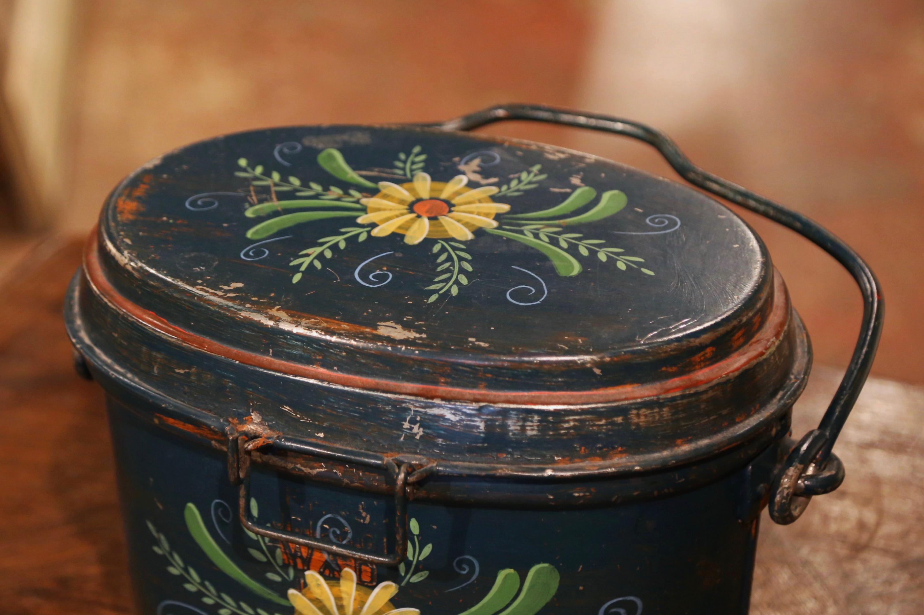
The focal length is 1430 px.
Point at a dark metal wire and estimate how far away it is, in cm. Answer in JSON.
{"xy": [744, 200], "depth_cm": 56.0}
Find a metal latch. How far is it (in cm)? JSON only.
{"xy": [320, 544], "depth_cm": 48.9}
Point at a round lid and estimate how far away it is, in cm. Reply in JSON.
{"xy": [439, 304], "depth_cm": 48.8}
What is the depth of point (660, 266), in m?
0.51
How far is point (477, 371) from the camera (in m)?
0.46
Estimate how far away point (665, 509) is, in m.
0.49
